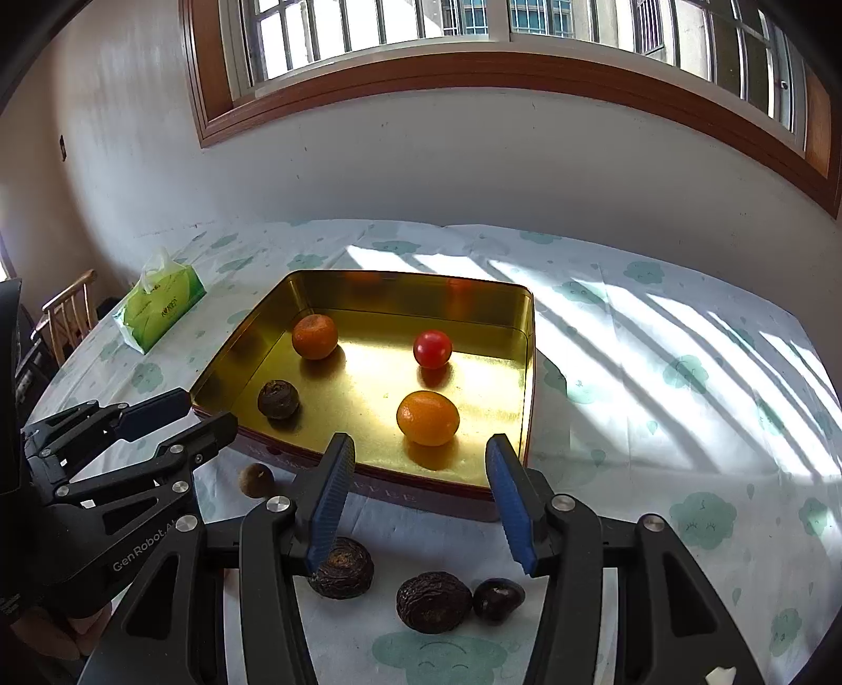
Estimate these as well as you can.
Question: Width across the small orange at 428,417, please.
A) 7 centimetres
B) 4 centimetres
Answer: B

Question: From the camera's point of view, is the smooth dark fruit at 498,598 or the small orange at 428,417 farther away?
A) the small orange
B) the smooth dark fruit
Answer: A

